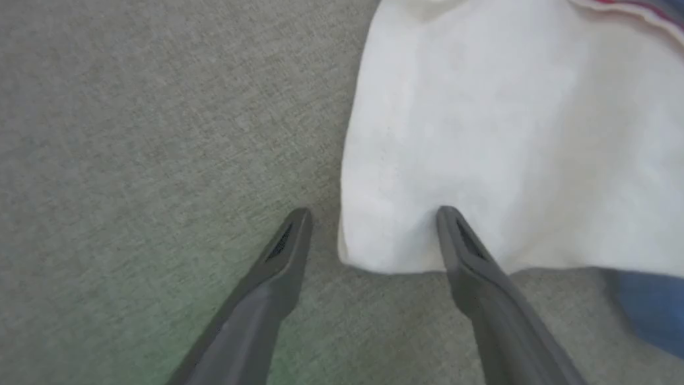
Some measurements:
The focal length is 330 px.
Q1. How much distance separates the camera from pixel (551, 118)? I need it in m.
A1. 0.110 m

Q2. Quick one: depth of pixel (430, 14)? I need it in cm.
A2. 11.5 cm

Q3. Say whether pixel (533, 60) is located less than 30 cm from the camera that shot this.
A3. yes

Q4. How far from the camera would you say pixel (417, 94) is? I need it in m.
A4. 0.111 m

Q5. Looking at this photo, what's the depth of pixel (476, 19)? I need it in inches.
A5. 4.5 in

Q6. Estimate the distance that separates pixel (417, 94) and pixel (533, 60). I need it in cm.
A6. 4.7 cm

